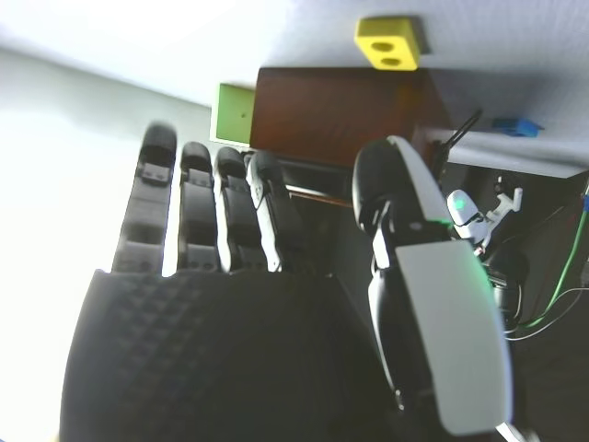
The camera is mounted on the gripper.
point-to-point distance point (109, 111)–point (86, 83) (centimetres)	4.3
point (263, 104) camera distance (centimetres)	22.4
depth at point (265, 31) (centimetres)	17.0
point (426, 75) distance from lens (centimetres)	18.4
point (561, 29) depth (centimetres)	10.8
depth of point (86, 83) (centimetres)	38.4
